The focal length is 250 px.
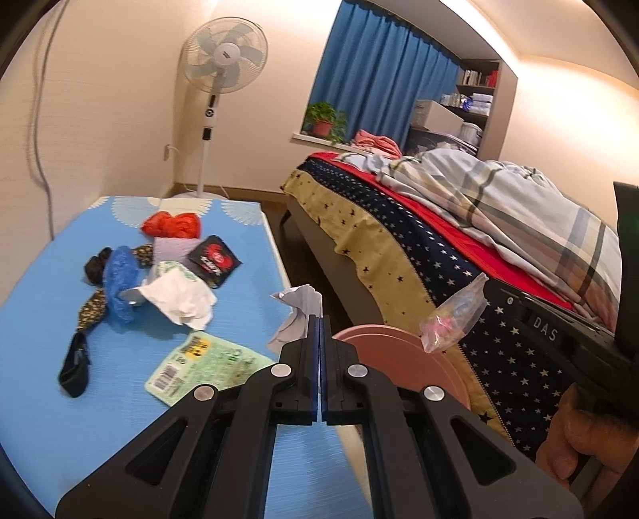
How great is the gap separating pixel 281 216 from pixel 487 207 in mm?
1239

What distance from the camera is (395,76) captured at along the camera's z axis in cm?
191.8

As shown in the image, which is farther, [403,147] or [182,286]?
[403,147]

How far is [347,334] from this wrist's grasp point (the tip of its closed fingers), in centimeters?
25.5

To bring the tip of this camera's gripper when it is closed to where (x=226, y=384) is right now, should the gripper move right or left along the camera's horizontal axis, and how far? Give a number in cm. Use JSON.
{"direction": "left", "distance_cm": 8.6}

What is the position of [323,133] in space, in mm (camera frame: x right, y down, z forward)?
(29, -988, 1739)

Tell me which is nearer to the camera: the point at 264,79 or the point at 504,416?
the point at 504,416

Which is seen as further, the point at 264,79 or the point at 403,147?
the point at 403,147

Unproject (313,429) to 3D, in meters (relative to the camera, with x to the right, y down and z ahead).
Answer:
(-0.006, 0.155, 0.188)

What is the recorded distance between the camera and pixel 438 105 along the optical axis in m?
1.91

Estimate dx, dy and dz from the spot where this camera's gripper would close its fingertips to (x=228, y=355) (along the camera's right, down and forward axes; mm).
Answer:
(-94, 62, 97)

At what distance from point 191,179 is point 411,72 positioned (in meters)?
2.40

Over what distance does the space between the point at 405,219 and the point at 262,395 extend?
19.17 inches

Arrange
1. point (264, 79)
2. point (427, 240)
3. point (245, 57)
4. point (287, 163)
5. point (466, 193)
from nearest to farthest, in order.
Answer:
point (427, 240) < point (466, 193) < point (245, 57) < point (264, 79) < point (287, 163)

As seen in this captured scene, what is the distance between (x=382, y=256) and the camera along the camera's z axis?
0.54 meters

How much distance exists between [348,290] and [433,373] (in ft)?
1.14

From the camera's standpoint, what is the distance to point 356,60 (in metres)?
1.75

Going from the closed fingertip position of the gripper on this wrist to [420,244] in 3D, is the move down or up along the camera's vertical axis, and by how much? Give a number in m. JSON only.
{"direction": "up", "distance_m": 0.066}

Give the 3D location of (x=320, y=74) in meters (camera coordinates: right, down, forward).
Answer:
(0.008, -1.688, 1.769)

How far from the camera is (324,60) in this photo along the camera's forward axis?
66.65 inches

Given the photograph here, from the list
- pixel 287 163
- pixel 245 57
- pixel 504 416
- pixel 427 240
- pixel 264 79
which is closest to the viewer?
pixel 504 416

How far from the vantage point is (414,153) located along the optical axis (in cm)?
231.2

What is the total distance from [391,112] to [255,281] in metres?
2.51

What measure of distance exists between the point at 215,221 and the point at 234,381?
38.6 cm

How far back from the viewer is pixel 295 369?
75 mm

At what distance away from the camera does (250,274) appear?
376 millimetres

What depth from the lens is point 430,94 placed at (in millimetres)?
2133
